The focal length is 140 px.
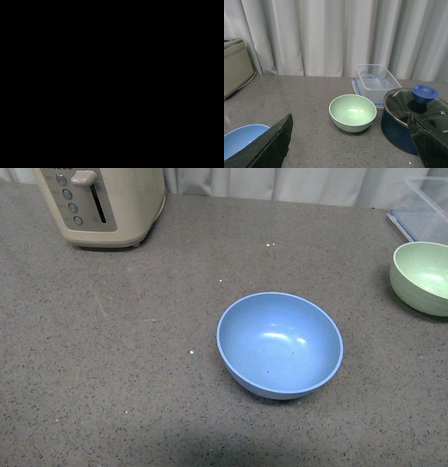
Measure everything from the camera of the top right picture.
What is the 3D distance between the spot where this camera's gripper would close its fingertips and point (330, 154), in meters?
0.28

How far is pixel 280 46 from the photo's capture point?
60.3 cm

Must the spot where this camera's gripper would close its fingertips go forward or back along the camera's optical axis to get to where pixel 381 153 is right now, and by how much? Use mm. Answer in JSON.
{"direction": "forward", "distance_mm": 239}

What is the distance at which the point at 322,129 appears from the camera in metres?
0.40

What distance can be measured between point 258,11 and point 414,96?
0.61m

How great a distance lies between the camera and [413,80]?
699mm

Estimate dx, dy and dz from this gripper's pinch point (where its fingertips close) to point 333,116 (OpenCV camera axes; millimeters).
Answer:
(-14, 68, 305)

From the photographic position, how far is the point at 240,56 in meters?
0.58

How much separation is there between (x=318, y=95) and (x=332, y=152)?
0.837 feet

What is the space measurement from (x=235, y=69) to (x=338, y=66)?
43.4cm

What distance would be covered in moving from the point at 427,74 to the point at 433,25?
0.713ft

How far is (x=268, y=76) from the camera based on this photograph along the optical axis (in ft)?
2.27

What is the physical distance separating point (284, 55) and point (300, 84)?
151 mm

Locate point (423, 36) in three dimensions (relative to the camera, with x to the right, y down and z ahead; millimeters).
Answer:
(384, -217, 609)

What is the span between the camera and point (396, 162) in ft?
1.05

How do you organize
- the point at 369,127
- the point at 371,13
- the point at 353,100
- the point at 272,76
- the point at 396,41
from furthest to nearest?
the point at 272,76 → the point at 396,41 → the point at 371,13 → the point at 353,100 → the point at 369,127

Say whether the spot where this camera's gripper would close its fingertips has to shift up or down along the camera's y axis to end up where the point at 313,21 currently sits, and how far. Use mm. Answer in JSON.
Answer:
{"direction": "up", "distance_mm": 279}

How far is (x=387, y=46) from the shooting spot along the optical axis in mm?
619

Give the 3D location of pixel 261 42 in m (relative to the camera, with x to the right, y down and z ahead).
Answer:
(-0.317, -0.186, 0.588)

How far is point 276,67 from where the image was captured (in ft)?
2.27

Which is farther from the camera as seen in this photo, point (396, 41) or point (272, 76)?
point (272, 76)

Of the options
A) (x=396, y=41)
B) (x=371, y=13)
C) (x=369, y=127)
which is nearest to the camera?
(x=369, y=127)

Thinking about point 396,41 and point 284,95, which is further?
point 396,41

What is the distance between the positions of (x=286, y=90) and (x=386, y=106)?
0.41 metres

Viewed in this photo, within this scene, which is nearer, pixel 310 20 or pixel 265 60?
pixel 310 20

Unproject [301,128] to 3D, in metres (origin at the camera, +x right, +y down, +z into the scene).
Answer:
(-0.102, 0.124, 0.404)

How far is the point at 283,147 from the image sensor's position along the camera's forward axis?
85 mm
